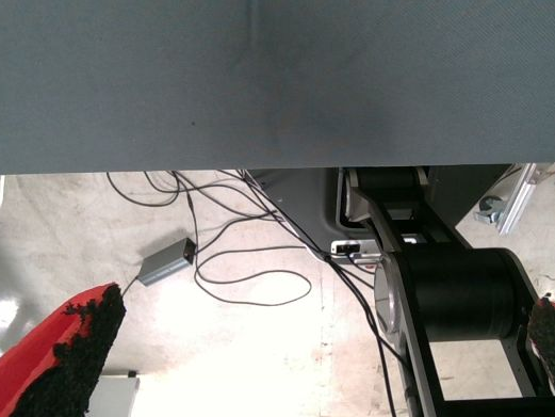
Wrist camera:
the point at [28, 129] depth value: 0.228 m
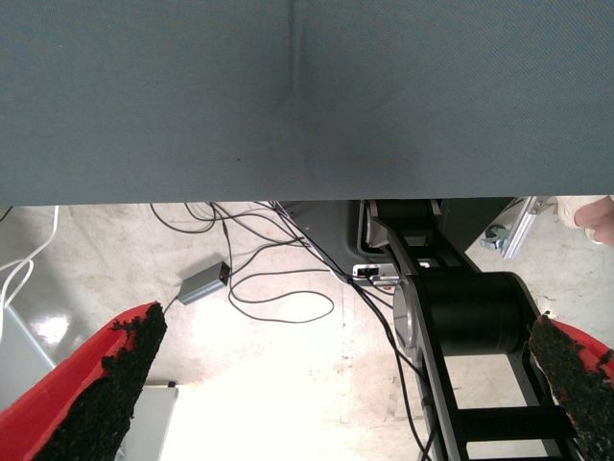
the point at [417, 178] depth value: 0.235 m
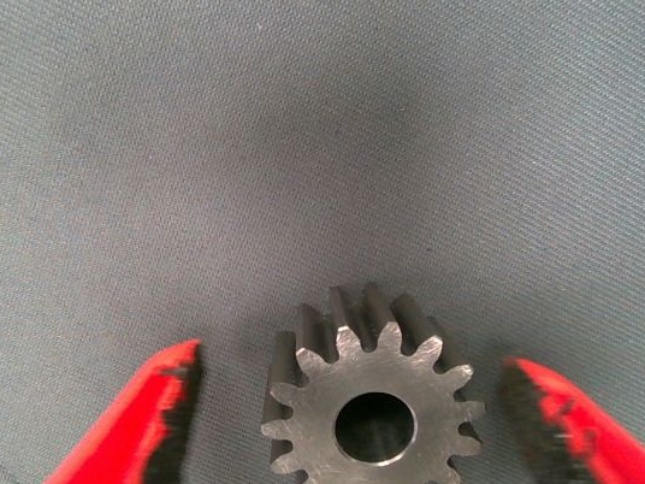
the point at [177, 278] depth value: 0.103 m
